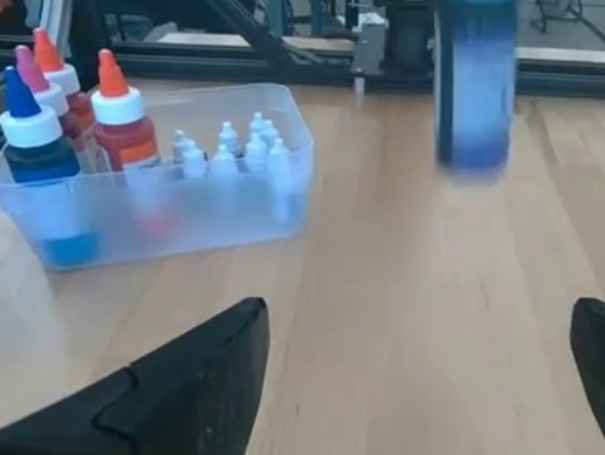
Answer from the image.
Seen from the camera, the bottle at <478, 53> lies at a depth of 21.0 centimetres.
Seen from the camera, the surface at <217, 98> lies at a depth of 43.1 centimetres.
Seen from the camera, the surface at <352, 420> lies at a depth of 24.9 centimetres.
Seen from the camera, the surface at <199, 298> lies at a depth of 32.9 centimetres.
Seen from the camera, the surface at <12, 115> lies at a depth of 31.4 centimetres.
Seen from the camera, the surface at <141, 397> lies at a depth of 6.9 centimetres.
